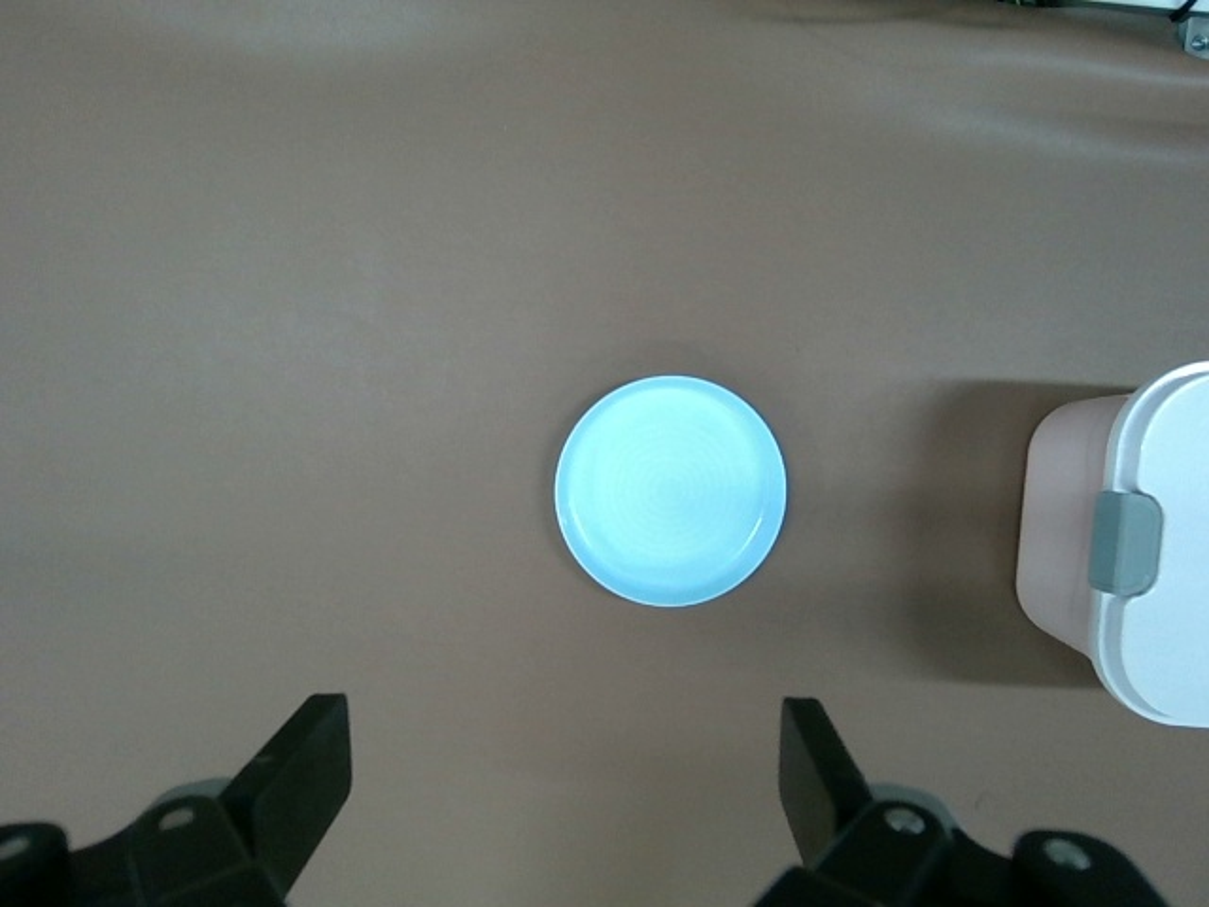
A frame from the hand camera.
Q: Please work out how wide the blue plate is. Answer in a sentence.
A: The width across the blue plate works out to 185 mm.
Q: Say the depth of the blue plate. Answer in a sentence.
A: Seen from the camera, the blue plate lies at a depth of 601 mm.
